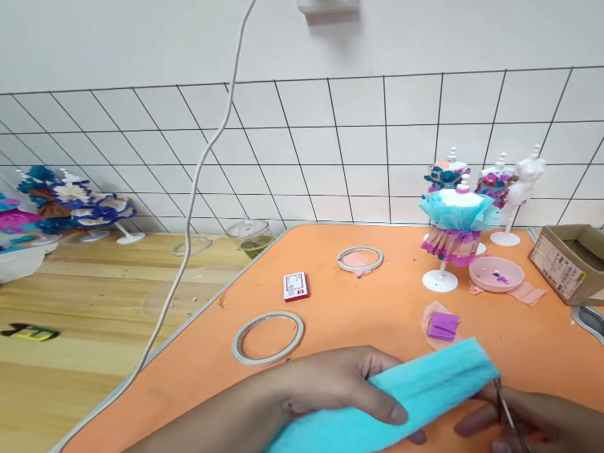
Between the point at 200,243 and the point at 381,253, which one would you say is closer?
the point at 381,253

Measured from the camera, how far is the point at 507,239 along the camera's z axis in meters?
0.44

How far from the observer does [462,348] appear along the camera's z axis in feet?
0.61

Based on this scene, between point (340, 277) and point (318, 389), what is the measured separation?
0.28 meters

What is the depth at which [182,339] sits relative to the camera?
1.435ft

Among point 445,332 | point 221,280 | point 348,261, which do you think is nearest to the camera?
point 445,332

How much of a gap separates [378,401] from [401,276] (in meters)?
0.28

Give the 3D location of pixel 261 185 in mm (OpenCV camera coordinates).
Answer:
(-90, -136, 697)

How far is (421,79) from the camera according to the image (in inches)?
15.17

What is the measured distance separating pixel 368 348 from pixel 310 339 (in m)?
0.15

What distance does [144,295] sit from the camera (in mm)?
657

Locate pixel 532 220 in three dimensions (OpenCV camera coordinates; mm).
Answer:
(529, -20, 451)

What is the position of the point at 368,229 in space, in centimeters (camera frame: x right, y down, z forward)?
(17.2, 1.1, 64.1)

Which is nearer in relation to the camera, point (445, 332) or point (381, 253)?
point (445, 332)

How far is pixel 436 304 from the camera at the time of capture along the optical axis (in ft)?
1.10

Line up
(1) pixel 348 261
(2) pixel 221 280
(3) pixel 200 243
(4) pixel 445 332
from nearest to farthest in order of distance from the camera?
(4) pixel 445 332, (1) pixel 348 261, (2) pixel 221 280, (3) pixel 200 243

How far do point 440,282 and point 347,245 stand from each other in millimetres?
242

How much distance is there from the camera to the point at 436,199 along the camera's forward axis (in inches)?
11.30

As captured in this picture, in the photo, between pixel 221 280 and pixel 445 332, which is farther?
pixel 221 280

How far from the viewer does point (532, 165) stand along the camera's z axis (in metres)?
0.32

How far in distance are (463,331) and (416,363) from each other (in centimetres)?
16.5

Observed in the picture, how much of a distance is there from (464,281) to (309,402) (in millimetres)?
322

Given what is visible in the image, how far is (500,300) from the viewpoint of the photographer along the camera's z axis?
0.32 m
